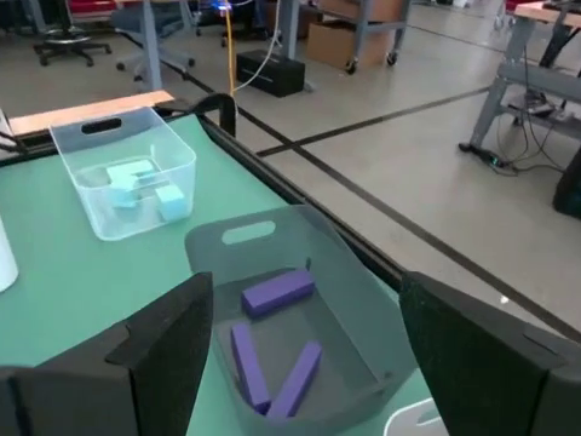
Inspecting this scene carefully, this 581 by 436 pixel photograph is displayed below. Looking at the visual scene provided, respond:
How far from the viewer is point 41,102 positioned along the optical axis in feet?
8.482

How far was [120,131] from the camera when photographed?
0.571 meters

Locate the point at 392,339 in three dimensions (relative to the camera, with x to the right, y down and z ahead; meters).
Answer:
(0.080, 0.096, 0.313)

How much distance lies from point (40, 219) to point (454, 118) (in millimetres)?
2988

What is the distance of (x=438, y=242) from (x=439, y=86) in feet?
7.005

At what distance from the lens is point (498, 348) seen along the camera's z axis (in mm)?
70

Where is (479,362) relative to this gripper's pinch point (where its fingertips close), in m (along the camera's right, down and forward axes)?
(0.031, 0.008, -0.035)

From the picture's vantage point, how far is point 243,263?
404mm

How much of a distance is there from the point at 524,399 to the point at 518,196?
2431 mm

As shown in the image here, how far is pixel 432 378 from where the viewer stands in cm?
9.1

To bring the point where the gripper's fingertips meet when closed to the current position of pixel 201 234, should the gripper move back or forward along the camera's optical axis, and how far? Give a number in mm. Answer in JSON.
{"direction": "forward", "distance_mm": 247}

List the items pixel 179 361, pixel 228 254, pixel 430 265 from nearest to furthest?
pixel 179 361
pixel 228 254
pixel 430 265

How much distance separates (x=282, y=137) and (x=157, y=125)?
1987mm

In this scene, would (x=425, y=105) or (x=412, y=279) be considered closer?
(x=412, y=279)

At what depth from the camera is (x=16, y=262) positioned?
1.329 ft

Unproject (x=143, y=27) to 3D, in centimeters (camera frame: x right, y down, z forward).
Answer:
(-94.8, -122.7, 245.9)

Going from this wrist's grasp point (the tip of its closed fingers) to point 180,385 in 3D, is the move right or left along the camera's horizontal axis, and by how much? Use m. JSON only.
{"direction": "left", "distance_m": 0.026}

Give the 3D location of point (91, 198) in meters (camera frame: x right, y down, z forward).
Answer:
(-0.211, -0.021, 0.402)

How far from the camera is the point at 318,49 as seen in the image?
11.757 feet

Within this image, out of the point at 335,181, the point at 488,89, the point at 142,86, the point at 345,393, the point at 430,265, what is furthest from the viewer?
the point at 488,89

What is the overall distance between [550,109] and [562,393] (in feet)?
9.602

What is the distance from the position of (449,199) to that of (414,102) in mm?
1309

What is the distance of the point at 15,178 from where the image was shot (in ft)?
1.697

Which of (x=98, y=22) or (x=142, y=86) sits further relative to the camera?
(x=98, y=22)

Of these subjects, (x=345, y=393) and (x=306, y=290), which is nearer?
(x=345, y=393)

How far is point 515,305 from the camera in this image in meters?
1.555

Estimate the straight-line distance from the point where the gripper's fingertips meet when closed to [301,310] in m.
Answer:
0.292
